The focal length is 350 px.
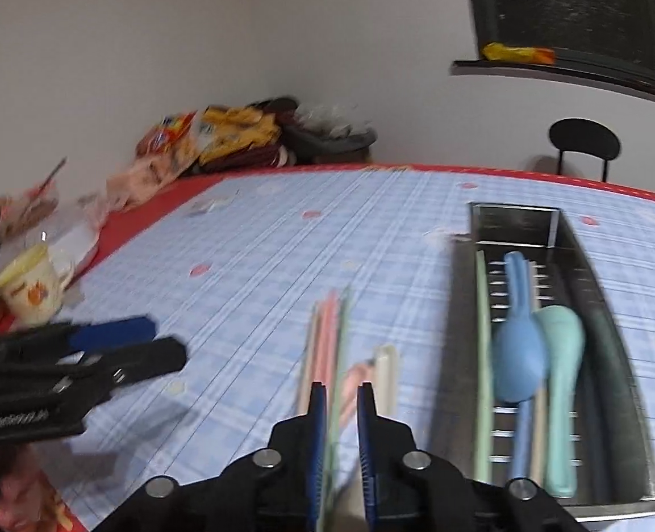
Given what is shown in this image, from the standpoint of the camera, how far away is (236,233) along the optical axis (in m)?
0.45

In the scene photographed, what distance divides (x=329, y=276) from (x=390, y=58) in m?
1.13

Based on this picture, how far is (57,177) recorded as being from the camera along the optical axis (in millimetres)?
641

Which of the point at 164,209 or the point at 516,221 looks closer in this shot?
the point at 516,221

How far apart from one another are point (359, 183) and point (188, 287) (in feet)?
1.00

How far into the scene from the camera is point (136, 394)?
22.7cm

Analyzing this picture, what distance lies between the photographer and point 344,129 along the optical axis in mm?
1083

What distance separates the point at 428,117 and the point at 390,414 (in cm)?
121.7

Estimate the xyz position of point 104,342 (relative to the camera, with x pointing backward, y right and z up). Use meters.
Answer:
(-0.179, -0.137, -0.043)

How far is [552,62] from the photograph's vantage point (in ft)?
2.77

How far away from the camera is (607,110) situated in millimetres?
835

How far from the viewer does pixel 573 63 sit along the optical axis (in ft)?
2.84

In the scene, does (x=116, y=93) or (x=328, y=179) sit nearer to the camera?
(x=328, y=179)

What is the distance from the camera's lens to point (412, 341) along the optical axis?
23.0 cm

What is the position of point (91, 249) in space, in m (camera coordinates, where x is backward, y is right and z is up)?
(-0.478, -0.386, 0.037)

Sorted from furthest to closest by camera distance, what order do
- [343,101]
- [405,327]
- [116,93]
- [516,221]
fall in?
[343,101] → [116,93] → [516,221] → [405,327]

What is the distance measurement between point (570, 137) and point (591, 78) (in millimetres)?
296

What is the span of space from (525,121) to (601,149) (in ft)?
1.04

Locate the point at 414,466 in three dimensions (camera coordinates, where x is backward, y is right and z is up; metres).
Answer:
(-0.069, 0.020, -0.046)

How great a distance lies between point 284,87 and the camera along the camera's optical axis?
1.31 meters

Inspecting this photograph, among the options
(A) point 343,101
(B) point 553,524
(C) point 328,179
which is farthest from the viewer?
(A) point 343,101

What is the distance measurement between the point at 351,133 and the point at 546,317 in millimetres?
992

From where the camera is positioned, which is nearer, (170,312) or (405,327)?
(405,327)
